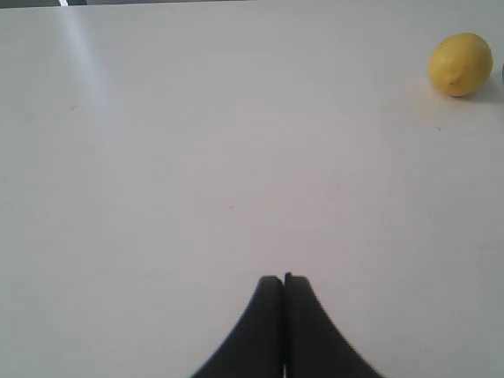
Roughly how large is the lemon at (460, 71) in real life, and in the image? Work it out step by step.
Real span ≈ 5.3 cm
Edges: (460, 33), (460, 96)
Apparent span = 96 − 33 = 63 px
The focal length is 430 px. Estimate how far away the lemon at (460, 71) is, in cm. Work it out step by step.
Distance = focal length × real span / apparent span = 430 × 5.3 / 63 = 36.2 cm
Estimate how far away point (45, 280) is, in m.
0.272
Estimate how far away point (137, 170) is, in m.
0.351
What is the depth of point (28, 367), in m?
0.230
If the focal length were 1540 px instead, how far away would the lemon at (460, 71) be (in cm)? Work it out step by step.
Distance = focal length × real span / apparent span = 1540 × 5.3 / 63 = 129.6 cm
